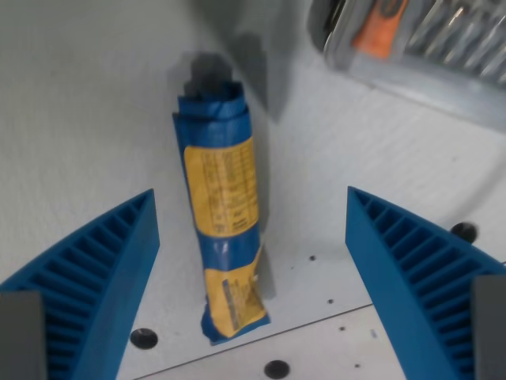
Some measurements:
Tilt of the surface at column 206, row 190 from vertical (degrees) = 61
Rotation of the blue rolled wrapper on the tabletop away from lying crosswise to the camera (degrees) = 85
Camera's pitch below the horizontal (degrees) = 63
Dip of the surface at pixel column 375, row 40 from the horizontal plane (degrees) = 4
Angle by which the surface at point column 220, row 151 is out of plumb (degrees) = 83
